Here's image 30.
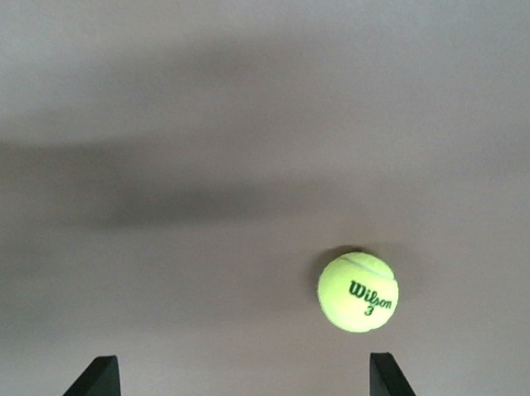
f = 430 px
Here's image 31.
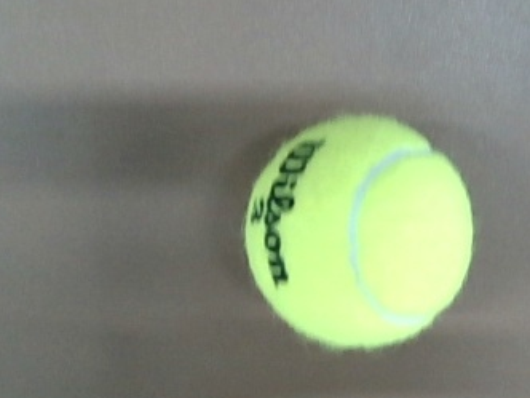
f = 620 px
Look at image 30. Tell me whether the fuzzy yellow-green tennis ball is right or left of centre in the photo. right
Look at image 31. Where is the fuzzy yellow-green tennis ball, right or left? right
